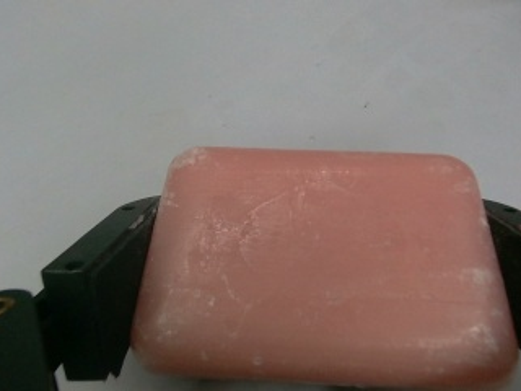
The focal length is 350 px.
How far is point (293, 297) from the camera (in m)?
0.066
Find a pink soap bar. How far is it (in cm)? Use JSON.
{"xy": [323, 279], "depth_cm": 6.8}
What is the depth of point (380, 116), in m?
0.127
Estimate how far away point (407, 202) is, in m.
0.075
